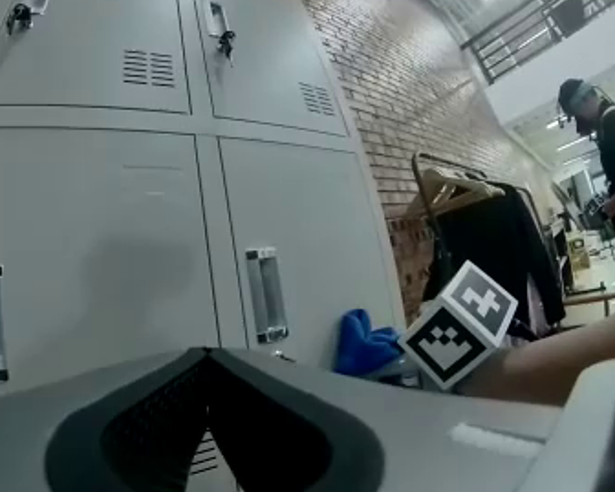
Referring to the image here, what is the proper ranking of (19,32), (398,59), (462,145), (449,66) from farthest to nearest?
(449,66)
(462,145)
(398,59)
(19,32)

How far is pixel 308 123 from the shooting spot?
1.410 ft

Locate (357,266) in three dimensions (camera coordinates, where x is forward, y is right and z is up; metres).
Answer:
(0.421, 0.073, -0.029)

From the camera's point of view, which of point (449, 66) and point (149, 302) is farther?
point (449, 66)

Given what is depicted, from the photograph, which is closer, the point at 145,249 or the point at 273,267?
the point at 145,249

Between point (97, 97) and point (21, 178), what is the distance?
130 mm

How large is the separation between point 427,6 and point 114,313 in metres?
6.875

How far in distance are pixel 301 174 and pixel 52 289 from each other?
1.101ft

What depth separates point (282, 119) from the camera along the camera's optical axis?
39.6 centimetres

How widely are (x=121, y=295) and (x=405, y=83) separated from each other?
3.132m

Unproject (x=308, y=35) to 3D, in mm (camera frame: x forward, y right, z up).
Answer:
(520, 31, 451)

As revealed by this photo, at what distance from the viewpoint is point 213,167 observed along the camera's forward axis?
30.1cm

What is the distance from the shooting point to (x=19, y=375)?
0.457 feet

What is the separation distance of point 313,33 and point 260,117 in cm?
34.8

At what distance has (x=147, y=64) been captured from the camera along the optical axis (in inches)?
10.62

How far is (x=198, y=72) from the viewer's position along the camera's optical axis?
12.53 inches

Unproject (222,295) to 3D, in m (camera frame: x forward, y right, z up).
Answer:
(0.279, -0.086, -0.053)

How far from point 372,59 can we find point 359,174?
97.86 inches

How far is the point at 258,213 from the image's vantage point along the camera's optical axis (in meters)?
0.330

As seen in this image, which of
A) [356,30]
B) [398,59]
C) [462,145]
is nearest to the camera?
[356,30]

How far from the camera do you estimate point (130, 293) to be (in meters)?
0.218

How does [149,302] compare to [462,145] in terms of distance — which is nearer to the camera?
[149,302]

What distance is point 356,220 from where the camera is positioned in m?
0.443
